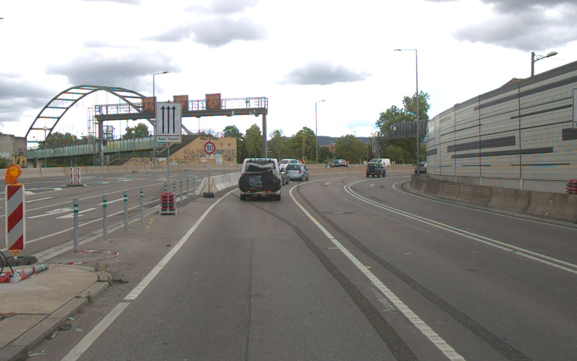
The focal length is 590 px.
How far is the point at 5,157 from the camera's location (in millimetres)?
52818

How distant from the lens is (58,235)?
13925 mm

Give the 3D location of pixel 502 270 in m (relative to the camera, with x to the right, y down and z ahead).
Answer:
(3.37, 1.35, 9.40)

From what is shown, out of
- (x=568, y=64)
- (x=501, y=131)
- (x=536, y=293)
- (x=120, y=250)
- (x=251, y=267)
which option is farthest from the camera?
(x=501, y=131)

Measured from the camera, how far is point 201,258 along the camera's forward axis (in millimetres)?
10151

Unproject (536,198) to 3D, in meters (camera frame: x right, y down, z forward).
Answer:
(8.86, 0.62, 21.29)

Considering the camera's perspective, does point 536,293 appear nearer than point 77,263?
Yes

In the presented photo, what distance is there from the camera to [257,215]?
19601mm

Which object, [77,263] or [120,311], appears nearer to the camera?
[120,311]

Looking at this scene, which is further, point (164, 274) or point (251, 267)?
point (251, 267)

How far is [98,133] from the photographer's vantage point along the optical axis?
197 feet

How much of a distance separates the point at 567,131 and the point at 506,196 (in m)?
3.50

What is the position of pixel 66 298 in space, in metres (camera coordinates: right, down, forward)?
(-2.53, 1.28, 6.64)

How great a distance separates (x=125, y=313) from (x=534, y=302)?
4.76 m

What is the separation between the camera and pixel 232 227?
1577 cm

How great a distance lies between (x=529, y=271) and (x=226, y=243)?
5911 mm

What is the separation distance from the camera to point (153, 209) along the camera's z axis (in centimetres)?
2159

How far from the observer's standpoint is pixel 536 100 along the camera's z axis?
78.1 ft

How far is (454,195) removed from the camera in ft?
98.2

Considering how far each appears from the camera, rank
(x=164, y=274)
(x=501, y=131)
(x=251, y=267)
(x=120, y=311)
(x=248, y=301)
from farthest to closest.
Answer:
(x=501, y=131)
(x=251, y=267)
(x=164, y=274)
(x=248, y=301)
(x=120, y=311)

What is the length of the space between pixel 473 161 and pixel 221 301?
27109 millimetres

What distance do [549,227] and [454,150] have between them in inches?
759

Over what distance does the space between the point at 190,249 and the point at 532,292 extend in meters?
6.14
